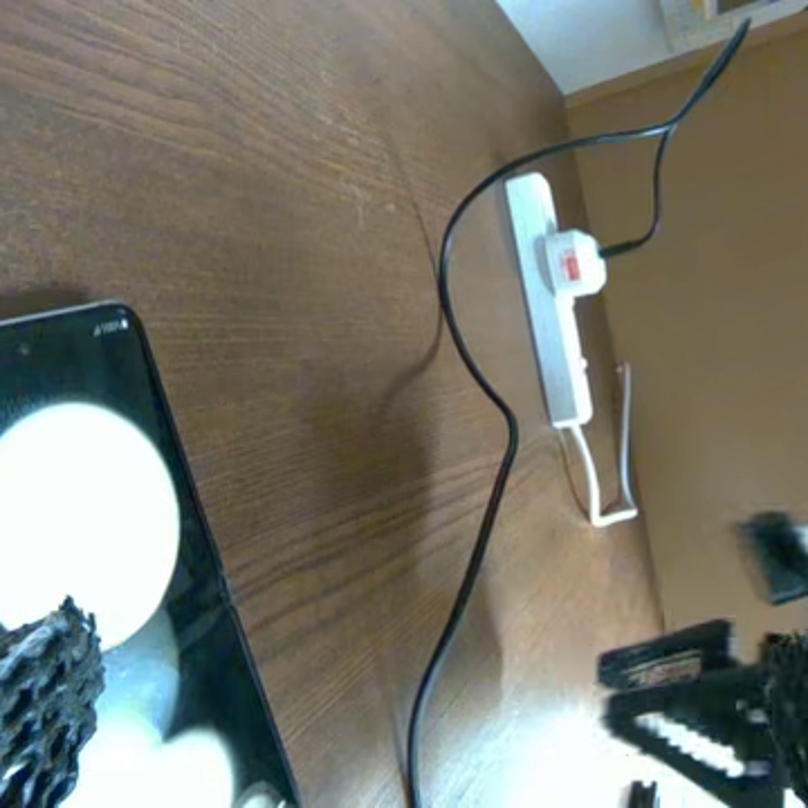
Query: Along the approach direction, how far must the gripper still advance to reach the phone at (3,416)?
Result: 6.6 centimetres more.
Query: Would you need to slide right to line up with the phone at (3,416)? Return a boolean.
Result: False
